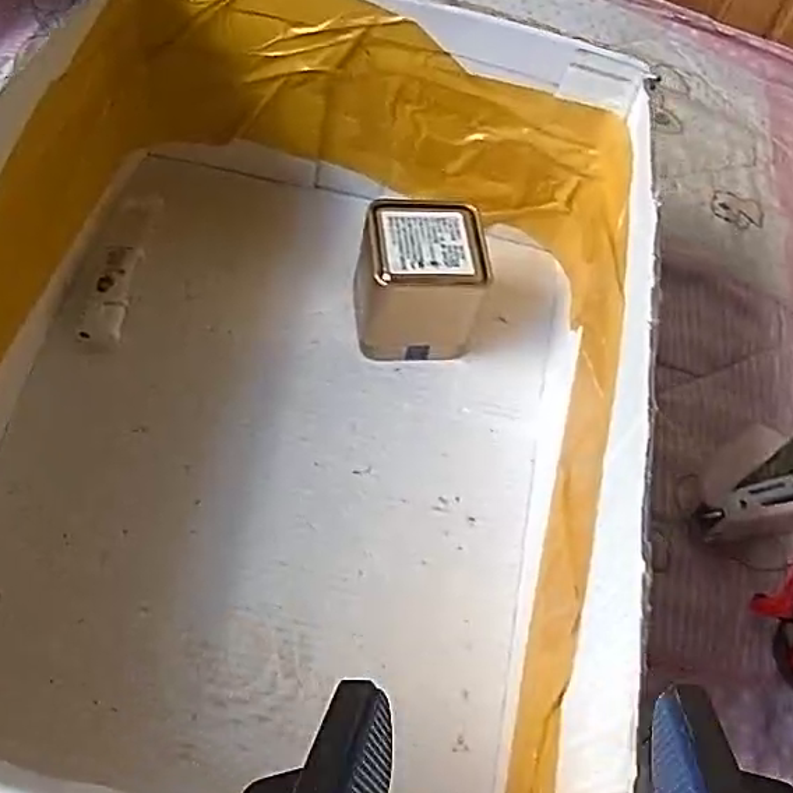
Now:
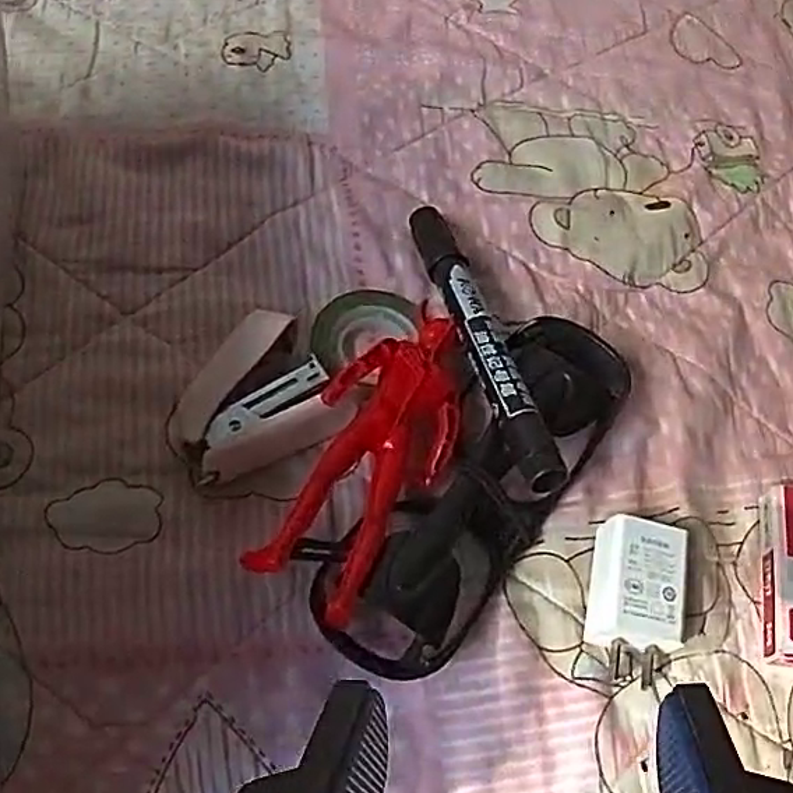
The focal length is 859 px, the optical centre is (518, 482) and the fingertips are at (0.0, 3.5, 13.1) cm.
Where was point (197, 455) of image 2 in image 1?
[709, 519]
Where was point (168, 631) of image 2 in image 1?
[665, 642]
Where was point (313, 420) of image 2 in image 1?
out of view
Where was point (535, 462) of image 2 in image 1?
out of view
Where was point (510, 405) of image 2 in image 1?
out of view
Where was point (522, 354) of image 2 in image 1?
out of view
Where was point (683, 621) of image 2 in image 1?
out of view
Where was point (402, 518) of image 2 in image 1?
out of view
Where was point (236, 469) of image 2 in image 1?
[733, 536]
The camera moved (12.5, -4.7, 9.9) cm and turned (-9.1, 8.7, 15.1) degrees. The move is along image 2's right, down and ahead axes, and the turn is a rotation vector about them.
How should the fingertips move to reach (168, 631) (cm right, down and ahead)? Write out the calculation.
Match in image 1: (665, 642)
Lens distortion: too large to triangulate
Estimated depth: about 25.2 cm
Right of the camera: about -11.0 cm
Down from the camera: about 4.7 cm
Offset = (right, down, depth) - fingertips = (-11.0, 4.7, 25.2) - (0.0, 3.5, 13.1) = (-11.0, 1.2, 12.1) cm
Is that point where the fingertips would close? no
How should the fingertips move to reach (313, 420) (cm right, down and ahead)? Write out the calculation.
Match in image 1: out of view, so can't triangulate
Estimated depth: about 27.5 cm
Right of the camera = (x - centre x) * depth / focal length = (313 - 518) * 27.5 / 859 = -6.6 cm
Down from the camera = (y - centre y) * depth / focal length = (420 - 482) * 27.5 / 859 = -2.0 cm
Offset = (right, down, depth) - fingertips = (-6.6, -2.0, 27.5) - (0.0, 3.5, 13.1) = (-6.6, -5.5, 14.4) cm
Is that point where the fingertips would close? no
